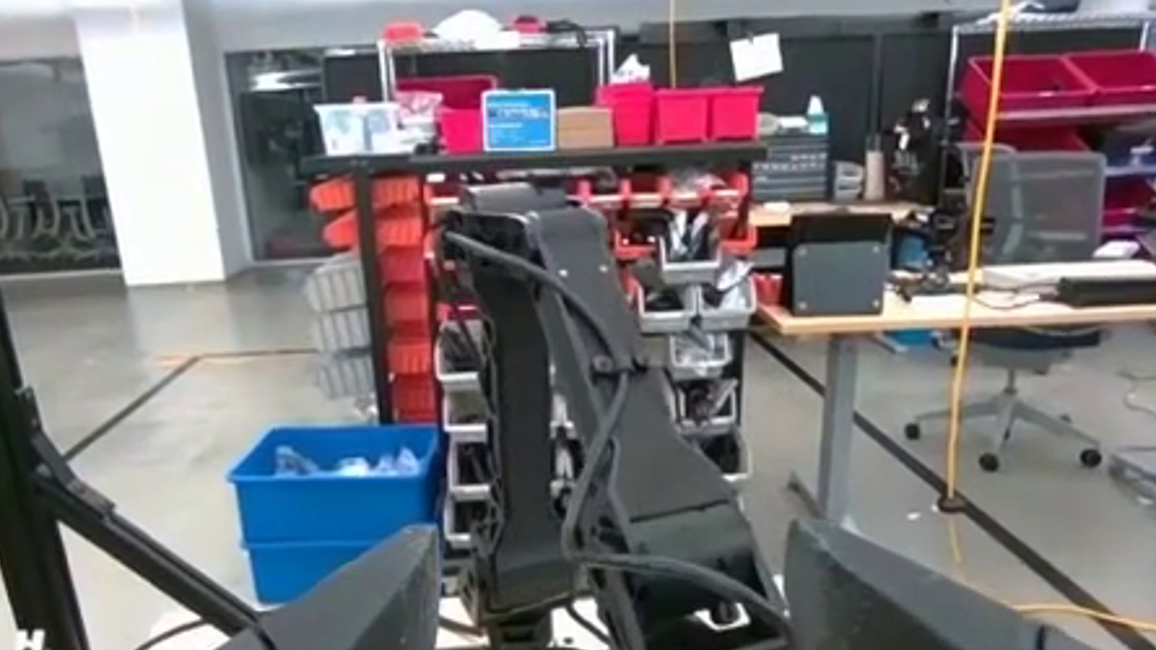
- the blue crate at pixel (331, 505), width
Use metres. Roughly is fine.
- about 0.57 metres
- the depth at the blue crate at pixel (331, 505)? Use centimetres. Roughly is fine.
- about 236 centimetres
